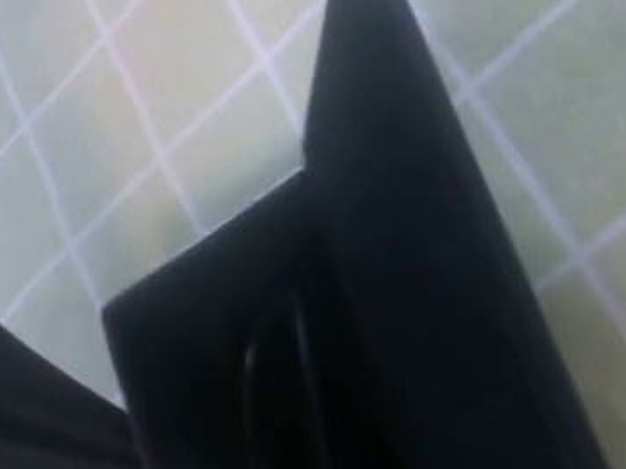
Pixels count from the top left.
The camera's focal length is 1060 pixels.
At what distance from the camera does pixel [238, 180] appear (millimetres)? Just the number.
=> 315
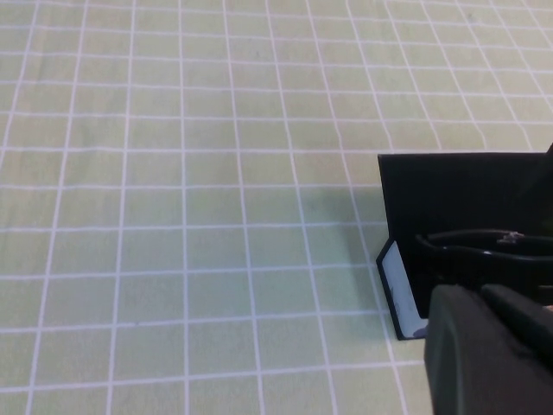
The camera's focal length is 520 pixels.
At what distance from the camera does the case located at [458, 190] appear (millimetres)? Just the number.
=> 385
